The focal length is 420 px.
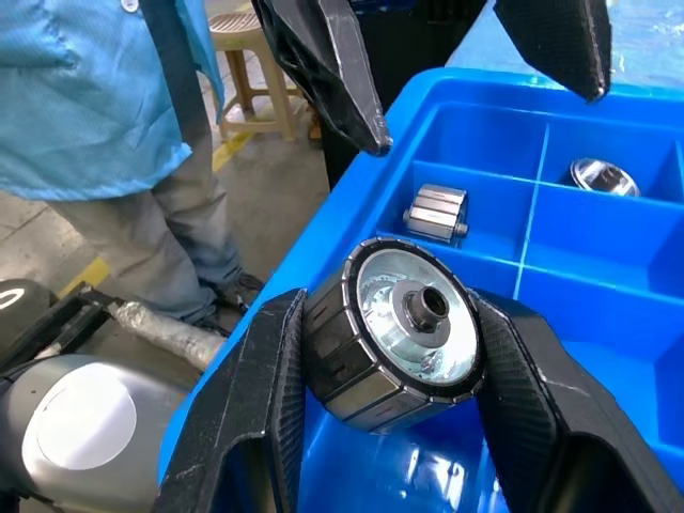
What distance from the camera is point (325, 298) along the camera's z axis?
8.4 centimetres

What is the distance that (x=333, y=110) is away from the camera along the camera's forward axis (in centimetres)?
9.9

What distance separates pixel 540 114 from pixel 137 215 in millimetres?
705

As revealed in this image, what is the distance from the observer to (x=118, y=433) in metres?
0.27

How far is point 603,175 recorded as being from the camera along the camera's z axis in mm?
185

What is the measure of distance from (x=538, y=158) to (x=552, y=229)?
0.05 m

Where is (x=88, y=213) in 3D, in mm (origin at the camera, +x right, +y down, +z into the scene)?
(-398, -74, 674)

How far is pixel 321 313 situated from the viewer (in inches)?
3.29

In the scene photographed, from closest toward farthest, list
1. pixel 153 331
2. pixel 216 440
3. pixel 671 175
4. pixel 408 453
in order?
pixel 216 440 → pixel 408 453 → pixel 671 175 → pixel 153 331

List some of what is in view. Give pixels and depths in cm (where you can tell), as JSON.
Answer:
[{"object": "stool", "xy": [251, 42]}, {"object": "metal roller", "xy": [412, 320], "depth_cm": 8.1}, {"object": "blue coat", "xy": [96, 96], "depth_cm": 49.1}]

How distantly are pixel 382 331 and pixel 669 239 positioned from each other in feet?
0.49

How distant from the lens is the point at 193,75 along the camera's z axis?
658 mm

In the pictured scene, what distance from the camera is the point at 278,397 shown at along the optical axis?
0.210 ft

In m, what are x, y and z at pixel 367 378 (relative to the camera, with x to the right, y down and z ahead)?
(0.006, 0.021, 0.074)

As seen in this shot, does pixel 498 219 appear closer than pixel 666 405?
No

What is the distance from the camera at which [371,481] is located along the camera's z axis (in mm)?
128

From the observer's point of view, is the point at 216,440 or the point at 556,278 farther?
the point at 556,278

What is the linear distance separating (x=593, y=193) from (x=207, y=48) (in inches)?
23.74
